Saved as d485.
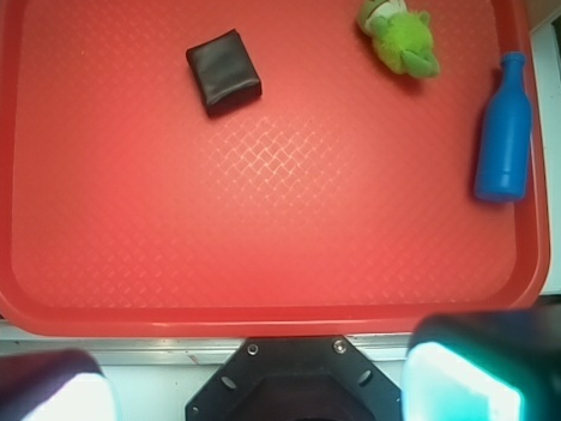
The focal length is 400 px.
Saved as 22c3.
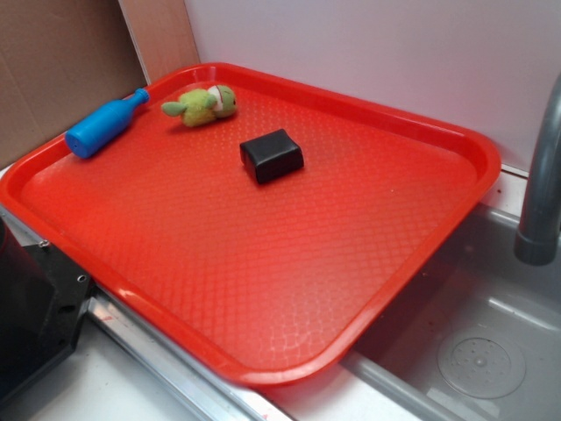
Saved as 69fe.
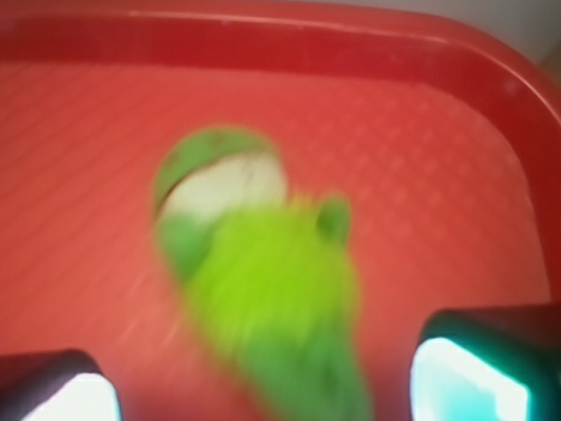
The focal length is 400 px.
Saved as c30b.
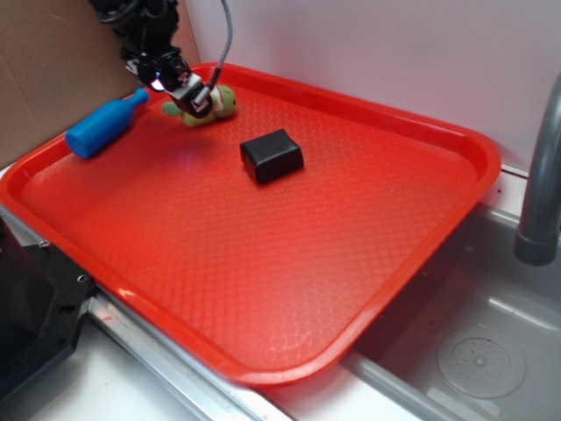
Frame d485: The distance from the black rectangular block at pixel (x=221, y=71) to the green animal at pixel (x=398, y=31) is five inches.
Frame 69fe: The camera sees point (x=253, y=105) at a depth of six inches.
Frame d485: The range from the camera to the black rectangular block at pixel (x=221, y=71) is twelve inches.
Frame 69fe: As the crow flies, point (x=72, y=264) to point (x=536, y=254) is six inches.
